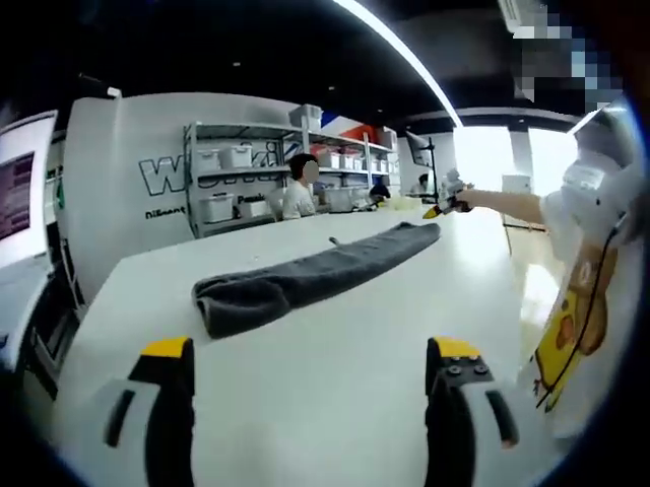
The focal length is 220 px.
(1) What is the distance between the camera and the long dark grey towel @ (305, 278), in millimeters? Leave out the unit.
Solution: 342
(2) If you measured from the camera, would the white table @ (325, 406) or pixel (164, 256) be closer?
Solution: white table @ (325, 406)
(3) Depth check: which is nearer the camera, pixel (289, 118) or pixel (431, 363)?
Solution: pixel (431, 363)
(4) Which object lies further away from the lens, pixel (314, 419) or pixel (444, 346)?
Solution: pixel (314, 419)
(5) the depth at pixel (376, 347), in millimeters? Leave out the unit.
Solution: 211
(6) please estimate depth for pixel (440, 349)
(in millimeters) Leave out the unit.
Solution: 85
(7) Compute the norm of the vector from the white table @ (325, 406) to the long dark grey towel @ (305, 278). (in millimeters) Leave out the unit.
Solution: 219
